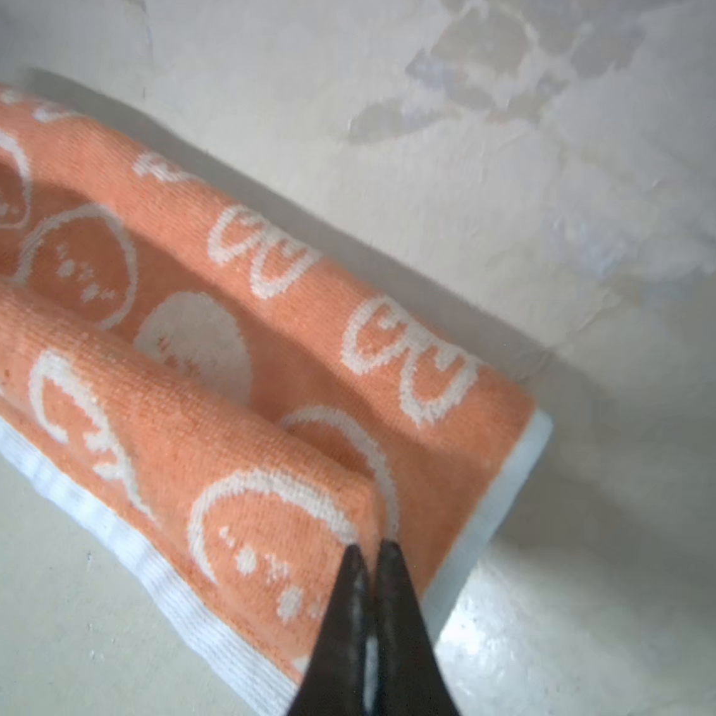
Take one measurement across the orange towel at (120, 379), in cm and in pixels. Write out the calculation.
Real span ~ 13.2 cm
Endpoints: (30, 478), (267, 222)
Span in the image = sqrt((267 - 30)**2 + (478 - 222)**2) = 349 px
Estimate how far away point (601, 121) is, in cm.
12.7
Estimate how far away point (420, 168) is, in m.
0.143
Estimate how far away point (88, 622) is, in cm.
17.7
